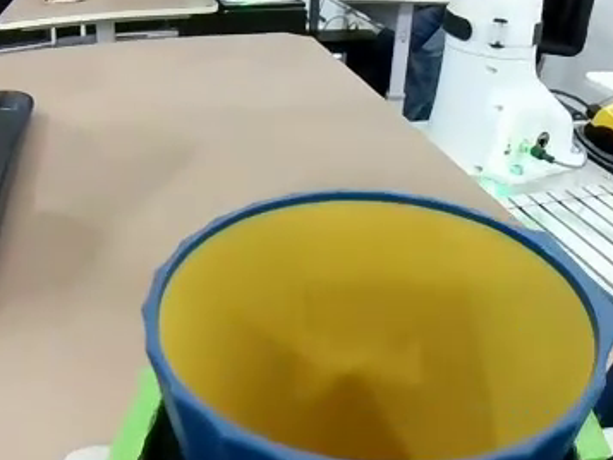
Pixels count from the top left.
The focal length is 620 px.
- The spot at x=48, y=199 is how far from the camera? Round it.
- 37 cm
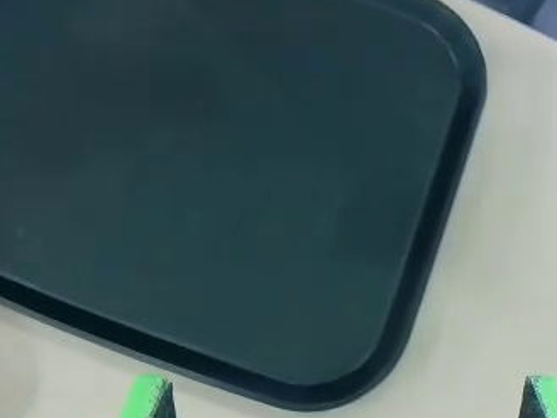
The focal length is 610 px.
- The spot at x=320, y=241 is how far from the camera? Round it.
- 35 cm
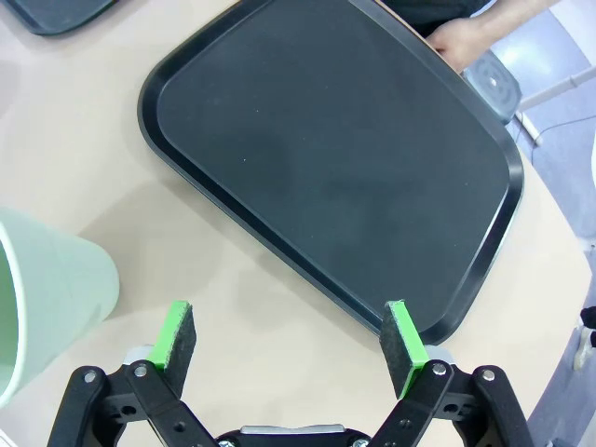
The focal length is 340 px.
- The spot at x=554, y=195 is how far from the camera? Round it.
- 137 cm
